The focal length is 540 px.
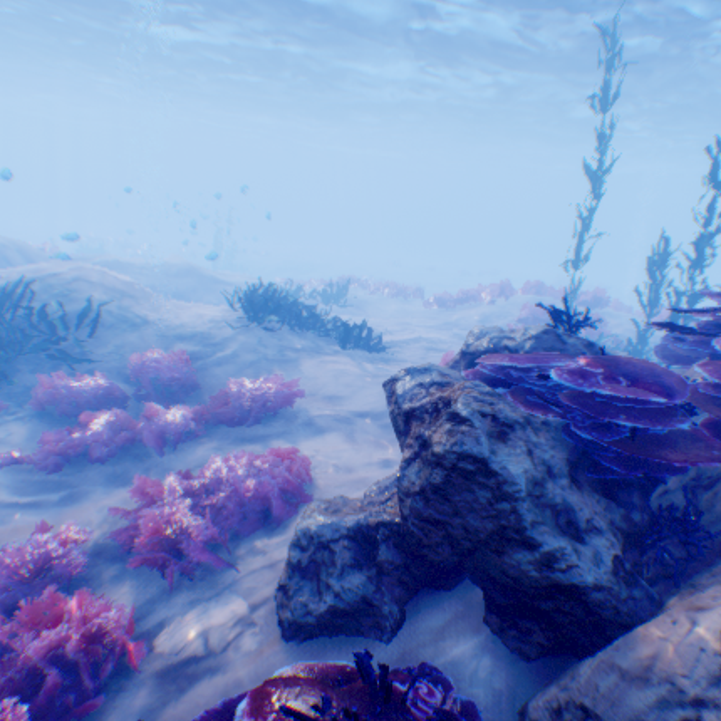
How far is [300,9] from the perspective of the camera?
74.8ft

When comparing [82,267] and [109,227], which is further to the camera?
[109,227]

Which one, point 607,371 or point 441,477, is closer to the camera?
point 441,477

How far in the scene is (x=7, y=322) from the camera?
33.2ft

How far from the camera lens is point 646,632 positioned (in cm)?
294

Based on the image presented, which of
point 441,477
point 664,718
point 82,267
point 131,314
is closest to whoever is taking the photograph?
point 664,718

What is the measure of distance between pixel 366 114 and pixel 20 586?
156 feet

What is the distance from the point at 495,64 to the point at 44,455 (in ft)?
91.6

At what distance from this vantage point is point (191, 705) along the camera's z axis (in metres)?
3.98

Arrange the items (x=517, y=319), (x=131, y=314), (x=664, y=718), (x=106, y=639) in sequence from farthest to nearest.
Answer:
1. (x=517, y=319)
2. (x=131, y=314)
3. (x=106, y=639)
4. (x=664, y=718)

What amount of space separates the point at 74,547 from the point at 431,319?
49.9 ft

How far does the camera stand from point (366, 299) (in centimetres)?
2328

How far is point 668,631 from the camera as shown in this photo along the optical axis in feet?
9.43

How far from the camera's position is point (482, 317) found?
19.7 metres

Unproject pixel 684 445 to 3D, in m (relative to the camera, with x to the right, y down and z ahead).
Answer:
(2.67, 0.70, 4.23)

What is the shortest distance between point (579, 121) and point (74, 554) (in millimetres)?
43309

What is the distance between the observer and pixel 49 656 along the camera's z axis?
14.7ft

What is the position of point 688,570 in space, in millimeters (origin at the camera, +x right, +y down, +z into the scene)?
(2456, 1575, 3819)

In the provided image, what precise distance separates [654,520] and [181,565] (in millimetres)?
4483

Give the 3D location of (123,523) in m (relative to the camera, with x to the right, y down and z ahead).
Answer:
(-2.72, 1.90, 6.32)

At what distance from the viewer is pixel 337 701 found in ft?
8.80

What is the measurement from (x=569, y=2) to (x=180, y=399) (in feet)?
62.8

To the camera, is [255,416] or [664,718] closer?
[664,718]
